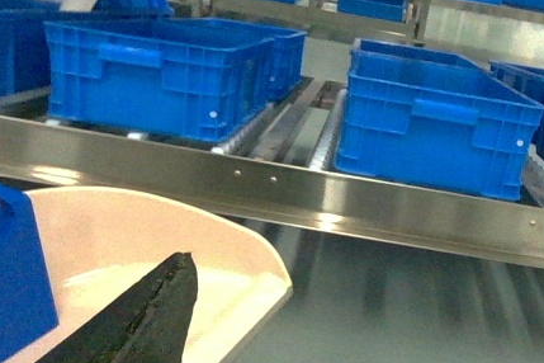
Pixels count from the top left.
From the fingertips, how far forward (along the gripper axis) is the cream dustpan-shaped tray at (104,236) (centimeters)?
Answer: Approx. 18.0 cm.
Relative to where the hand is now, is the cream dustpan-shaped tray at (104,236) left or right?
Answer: Left.
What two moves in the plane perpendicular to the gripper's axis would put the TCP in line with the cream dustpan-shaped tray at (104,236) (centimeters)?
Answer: Left: 16.7 cm and down: 13.7 cm.
